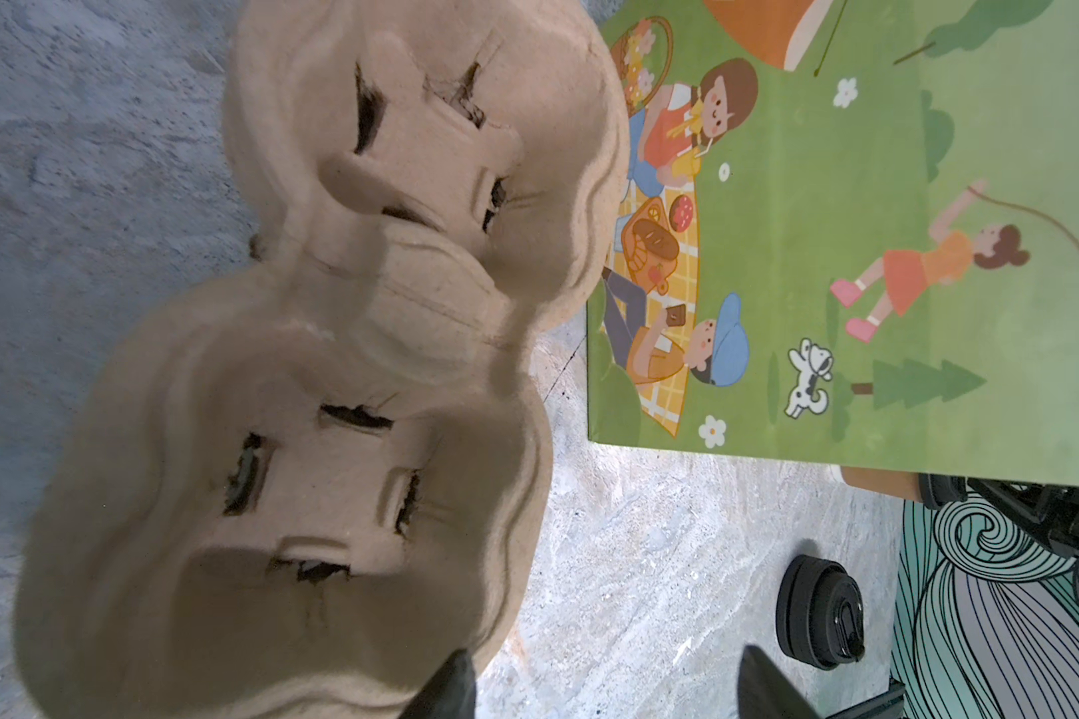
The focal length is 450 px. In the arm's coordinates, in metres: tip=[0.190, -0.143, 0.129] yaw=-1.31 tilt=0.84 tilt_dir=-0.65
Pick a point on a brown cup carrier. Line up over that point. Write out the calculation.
Brown cup carrier: pixel (290, 517)
Where the gripper would land: (477, 589)
Error right in the picture: about -0.043 m
Error up in the picture: about 0.022 m
Picture right, in the arm's axes = (cos(yaw), sin(yaw)) = (cos(-1.31), sin(-1.31)) = (0.258, -0.966)
Picture up, in the arm's axes = (-sin(yaw), cos(yaw)) = (0.966, 0.258)
Move = error right * picture right + error up * picture up = -0.043 * (0.258, -0.966) + 0.022 * (0.966, 0.258) = (0.010, 0.047) m
Target = tip + move = (0.190, -0.143) + (0.010, 0.047) = (0.200, -0.096) m
Length of the move = sqrt(0.010^2 + 0.047^2) = 0.048 m
Lined up before moving (within 0.02 m)? 0.048 >= 0.02, so no
